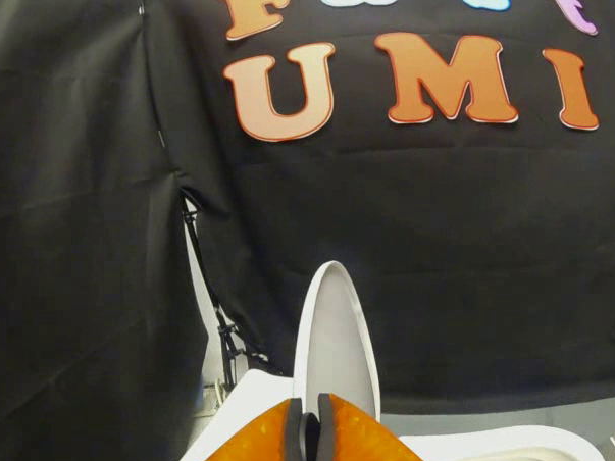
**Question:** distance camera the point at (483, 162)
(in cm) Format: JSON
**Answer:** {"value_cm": 86.9}

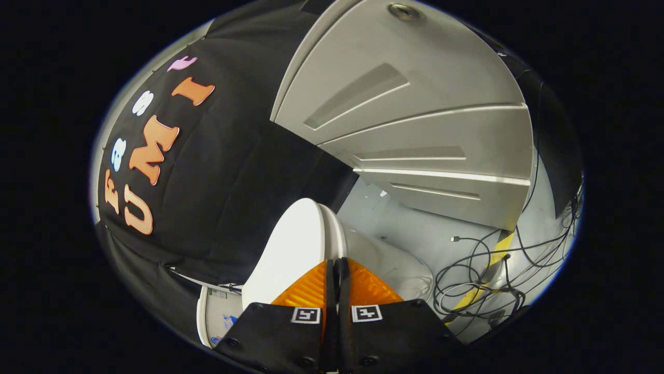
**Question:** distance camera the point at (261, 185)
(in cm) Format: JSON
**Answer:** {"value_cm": 86.0}

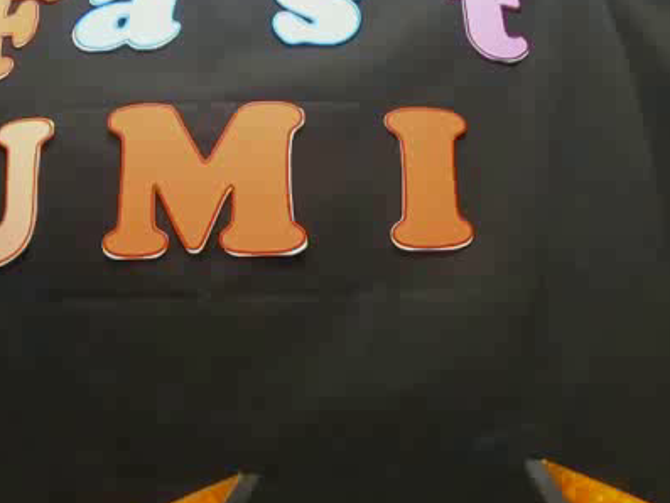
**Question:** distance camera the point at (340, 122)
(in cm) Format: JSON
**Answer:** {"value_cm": 112.5}

